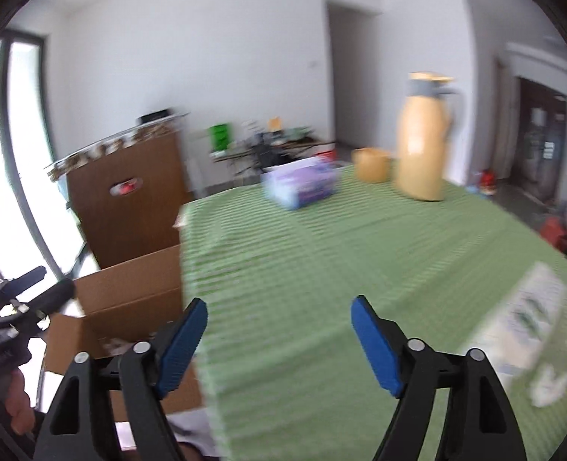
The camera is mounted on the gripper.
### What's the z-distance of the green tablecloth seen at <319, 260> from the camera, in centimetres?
34.3 cm.

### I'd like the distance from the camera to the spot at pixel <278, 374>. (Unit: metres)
0.199 m.

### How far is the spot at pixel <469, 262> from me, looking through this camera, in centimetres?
29.9 cm.

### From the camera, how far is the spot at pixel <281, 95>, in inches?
89.9 in.

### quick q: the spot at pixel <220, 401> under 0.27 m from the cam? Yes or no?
Yes.

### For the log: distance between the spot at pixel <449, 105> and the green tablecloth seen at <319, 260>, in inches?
18.2 in.

